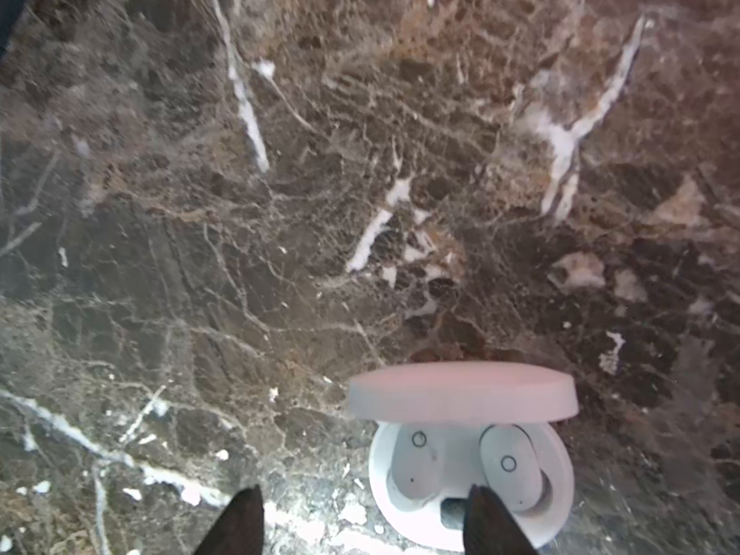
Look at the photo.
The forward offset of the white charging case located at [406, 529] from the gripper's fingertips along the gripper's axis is 2 centimeters.
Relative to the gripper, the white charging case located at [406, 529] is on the right.
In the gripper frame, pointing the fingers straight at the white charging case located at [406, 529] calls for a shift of 2 centimeters to the right and 4 centimeters down.
